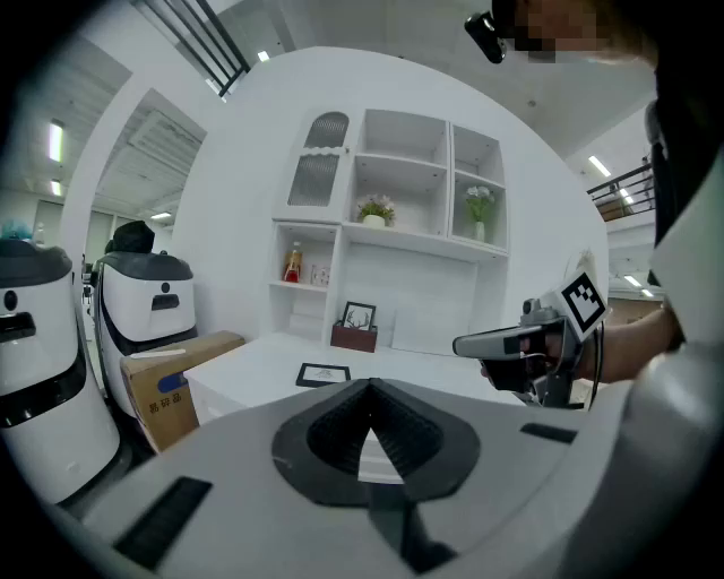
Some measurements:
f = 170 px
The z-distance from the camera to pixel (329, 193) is 60.6 centimetres.
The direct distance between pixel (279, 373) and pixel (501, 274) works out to 91.0 centimetres.
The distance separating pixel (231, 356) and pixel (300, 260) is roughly 48.8 centimetres.
